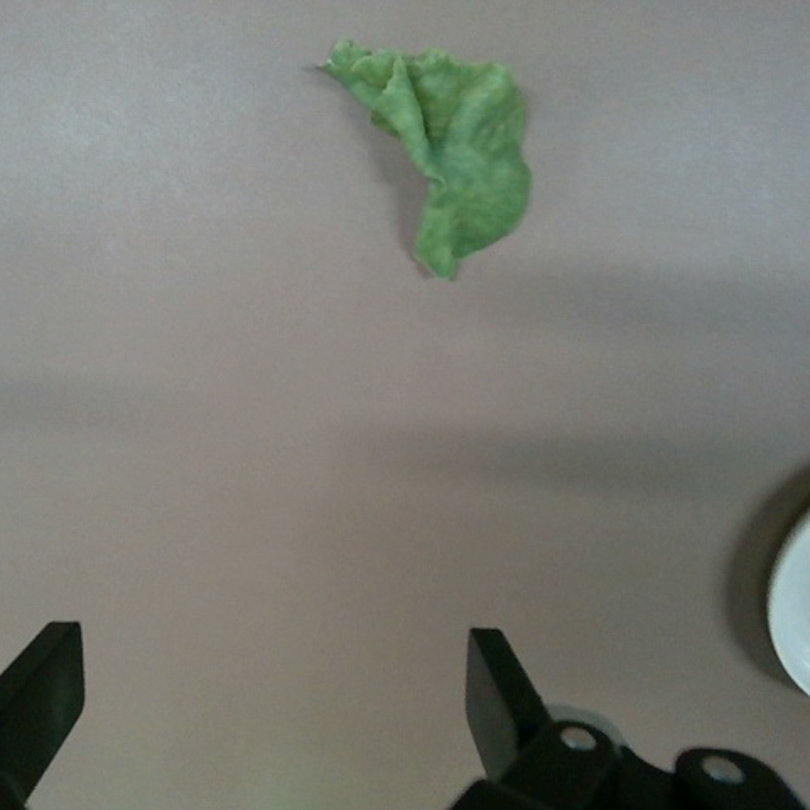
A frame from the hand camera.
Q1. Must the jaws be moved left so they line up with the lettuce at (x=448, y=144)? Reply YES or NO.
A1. NO

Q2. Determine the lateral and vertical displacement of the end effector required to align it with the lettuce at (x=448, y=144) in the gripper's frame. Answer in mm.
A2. 75 to the right; 181 up

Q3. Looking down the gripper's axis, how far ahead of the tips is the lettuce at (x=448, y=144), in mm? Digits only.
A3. 177

